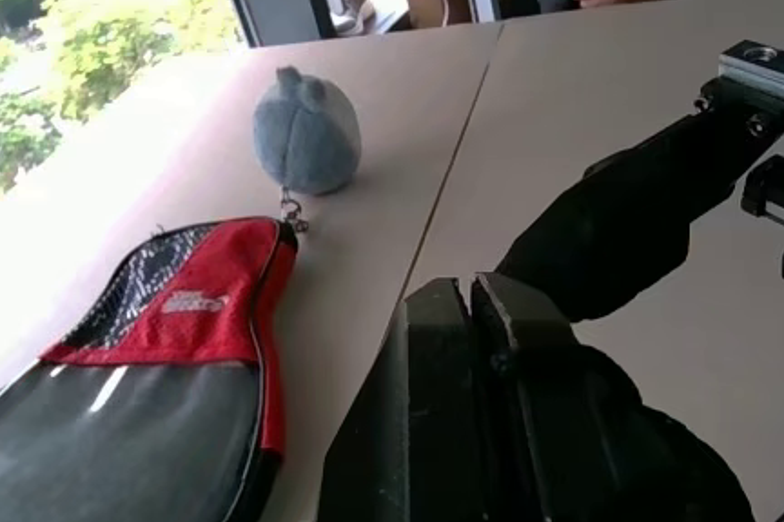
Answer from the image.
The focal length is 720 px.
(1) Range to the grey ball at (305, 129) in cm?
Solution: 42.4 centimetres
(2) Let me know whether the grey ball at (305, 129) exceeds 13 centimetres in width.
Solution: No
